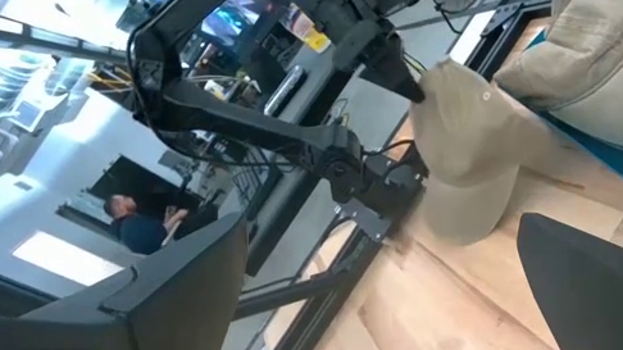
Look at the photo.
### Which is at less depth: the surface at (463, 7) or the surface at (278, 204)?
surface at (278, 204)

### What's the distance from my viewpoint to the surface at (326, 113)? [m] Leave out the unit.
1.000

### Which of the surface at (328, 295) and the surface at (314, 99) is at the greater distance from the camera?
surface at (314, 99)

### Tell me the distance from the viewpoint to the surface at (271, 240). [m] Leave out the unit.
1.000

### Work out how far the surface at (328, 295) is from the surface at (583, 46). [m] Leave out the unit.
0.492

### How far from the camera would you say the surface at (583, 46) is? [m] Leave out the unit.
0.326

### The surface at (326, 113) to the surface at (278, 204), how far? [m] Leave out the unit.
0.246

